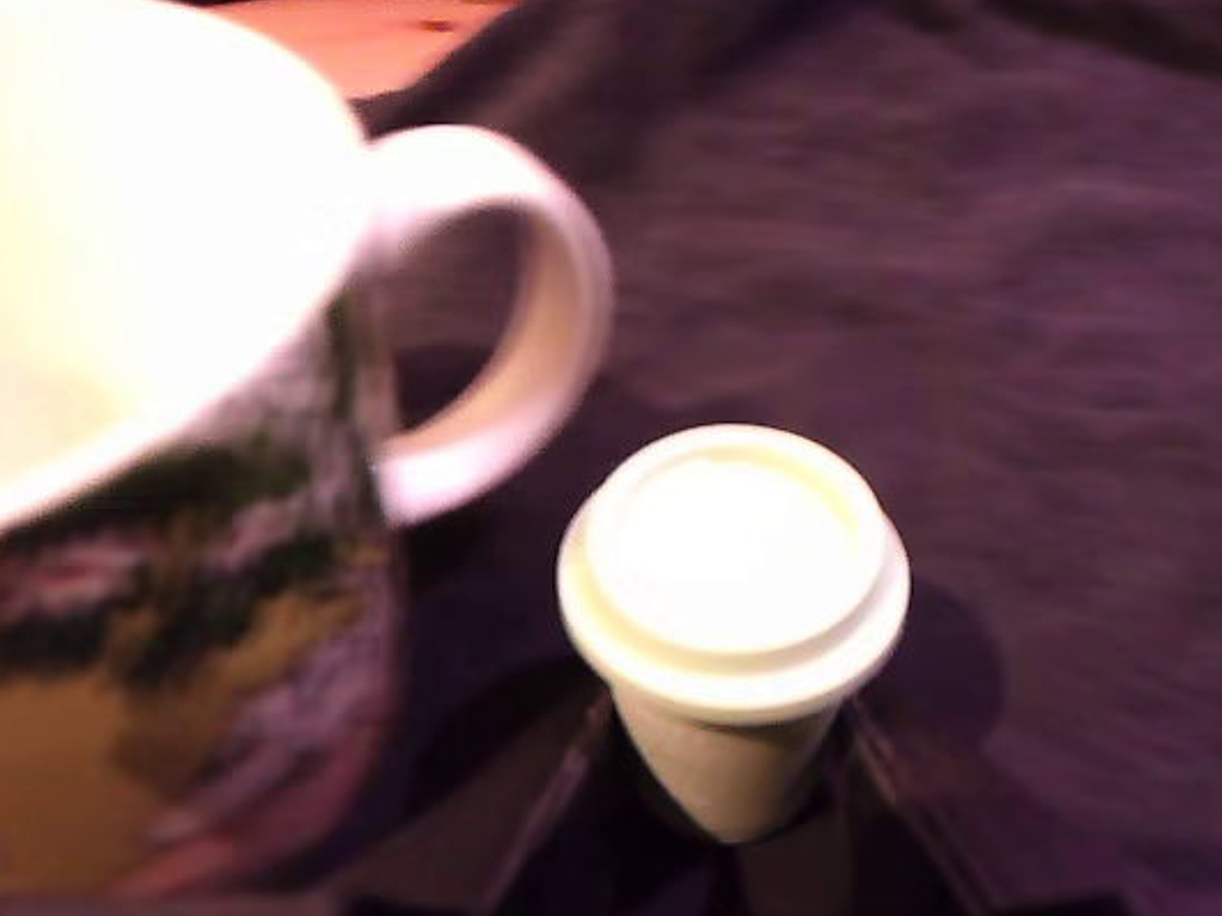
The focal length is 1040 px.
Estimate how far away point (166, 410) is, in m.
0.073
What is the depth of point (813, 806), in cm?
13.1
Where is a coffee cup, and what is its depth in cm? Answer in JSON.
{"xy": [185, 472], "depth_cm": 7.5}
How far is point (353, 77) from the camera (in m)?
0.271
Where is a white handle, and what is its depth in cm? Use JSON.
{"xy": [440, 173], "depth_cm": 11.3}
